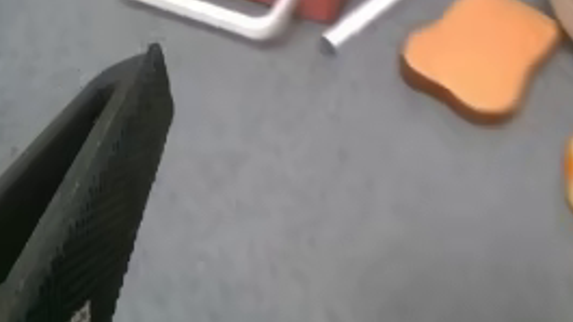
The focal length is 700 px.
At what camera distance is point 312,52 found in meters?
0.541

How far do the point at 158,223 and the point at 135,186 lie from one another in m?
0.370

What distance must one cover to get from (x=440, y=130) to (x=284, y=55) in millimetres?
134

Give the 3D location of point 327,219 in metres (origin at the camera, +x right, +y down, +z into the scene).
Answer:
(0.028, 0.038, 0.468)

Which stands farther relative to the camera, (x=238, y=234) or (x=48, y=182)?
(x=238, y=234)

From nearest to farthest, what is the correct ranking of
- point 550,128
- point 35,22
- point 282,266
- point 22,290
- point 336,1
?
point 22,290 → point 282,266 → point 550,128 → point 336,1 → point 35,22

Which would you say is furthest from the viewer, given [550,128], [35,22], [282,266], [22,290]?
[35,22]

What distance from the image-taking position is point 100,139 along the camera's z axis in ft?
0.332

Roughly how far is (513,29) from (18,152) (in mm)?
369

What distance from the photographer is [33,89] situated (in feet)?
1.766

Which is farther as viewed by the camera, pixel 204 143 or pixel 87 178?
pixel 204 143

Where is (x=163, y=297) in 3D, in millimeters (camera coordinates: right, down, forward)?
(-74, 82, 449)

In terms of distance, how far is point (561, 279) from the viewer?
1.427 ft

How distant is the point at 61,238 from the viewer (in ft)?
0.286

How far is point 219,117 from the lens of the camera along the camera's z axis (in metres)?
0.515

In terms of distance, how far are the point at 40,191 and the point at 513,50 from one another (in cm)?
46.1

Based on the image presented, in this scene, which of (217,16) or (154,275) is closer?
(154,275)

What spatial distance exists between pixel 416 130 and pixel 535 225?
0.106m

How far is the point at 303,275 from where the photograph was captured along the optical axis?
1.477 ft

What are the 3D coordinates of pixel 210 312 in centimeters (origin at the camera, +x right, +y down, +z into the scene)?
(-4.4, 9.1, 44.2)

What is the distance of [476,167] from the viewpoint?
0.481 meters

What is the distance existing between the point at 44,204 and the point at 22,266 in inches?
0.60

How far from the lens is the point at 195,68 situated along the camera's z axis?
0.540 meters
